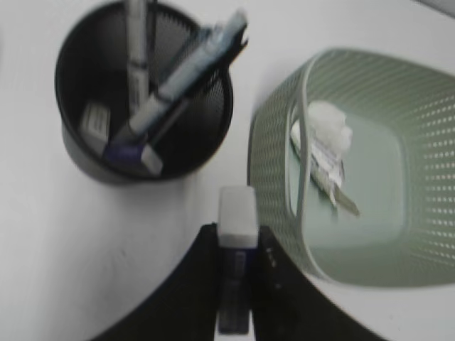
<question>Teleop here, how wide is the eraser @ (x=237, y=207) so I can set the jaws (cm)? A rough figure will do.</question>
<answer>About 1 centimeter across.</answer>
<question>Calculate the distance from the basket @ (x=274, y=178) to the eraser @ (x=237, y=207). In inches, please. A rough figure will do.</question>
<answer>roughly 5 inches</answer>
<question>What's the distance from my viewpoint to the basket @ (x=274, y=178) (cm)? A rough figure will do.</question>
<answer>Roughly 23 centimeters from the viewpoint.</answer>
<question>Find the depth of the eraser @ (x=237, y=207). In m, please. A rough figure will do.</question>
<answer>The eraser @ (x=237, y=207) sits about 0.11 meters away.</answer>
